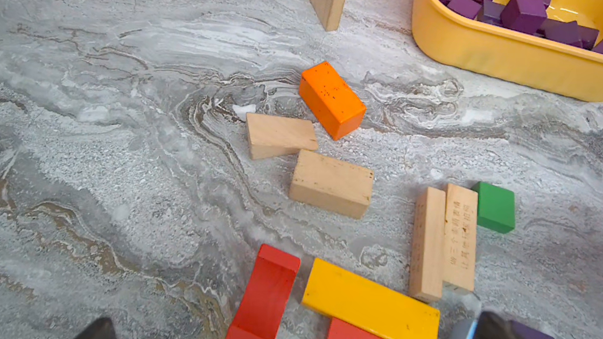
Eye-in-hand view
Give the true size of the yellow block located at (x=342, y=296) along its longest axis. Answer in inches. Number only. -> 4
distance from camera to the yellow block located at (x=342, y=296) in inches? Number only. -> 10
